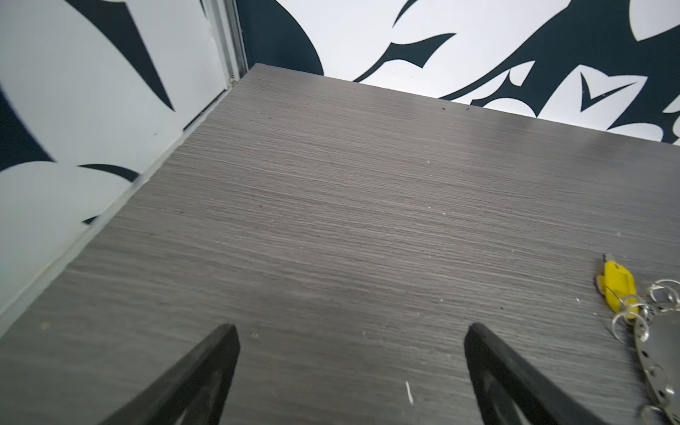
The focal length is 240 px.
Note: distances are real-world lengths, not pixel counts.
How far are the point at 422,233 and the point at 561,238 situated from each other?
0.144 meters

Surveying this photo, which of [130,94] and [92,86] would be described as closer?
[92,86]

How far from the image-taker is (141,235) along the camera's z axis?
0.190 metres

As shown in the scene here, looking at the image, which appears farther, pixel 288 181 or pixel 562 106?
pixel 562 106

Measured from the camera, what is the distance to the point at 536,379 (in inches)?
2.58

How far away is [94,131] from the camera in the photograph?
23.6 cm

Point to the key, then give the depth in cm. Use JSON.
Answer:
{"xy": [618, 287], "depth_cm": 20.1}

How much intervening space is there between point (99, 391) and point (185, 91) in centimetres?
33.8

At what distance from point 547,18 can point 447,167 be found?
262 mm

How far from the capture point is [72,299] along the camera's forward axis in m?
0.157

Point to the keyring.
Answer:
[659,353]

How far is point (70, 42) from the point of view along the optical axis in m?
0.207

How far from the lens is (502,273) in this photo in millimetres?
204

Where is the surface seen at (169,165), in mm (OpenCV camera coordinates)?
(-179, -34, 236)

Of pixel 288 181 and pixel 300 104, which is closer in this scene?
pixel 288 181

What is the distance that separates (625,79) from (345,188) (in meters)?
0.478

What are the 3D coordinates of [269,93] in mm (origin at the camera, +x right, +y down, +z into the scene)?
(-115, -149, 344)

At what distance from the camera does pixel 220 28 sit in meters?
0.372

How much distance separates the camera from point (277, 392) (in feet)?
0.454
